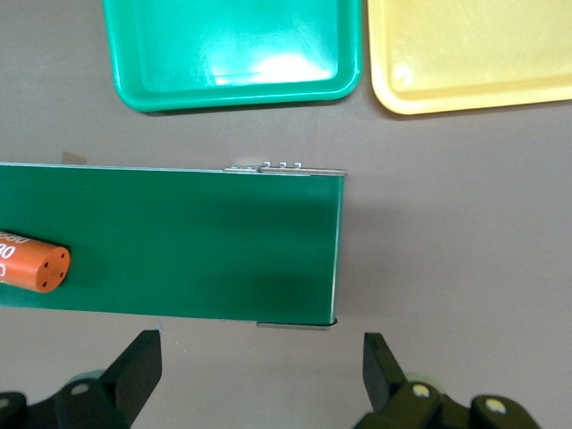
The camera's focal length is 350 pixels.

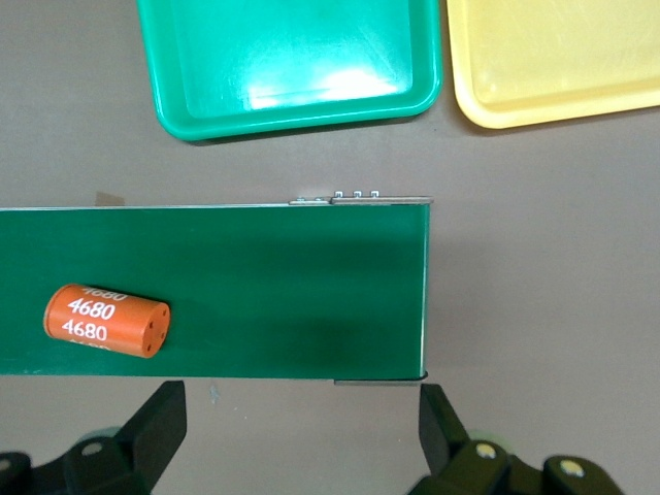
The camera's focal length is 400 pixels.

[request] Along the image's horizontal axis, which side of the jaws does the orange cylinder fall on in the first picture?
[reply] left
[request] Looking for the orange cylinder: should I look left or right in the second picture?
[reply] left
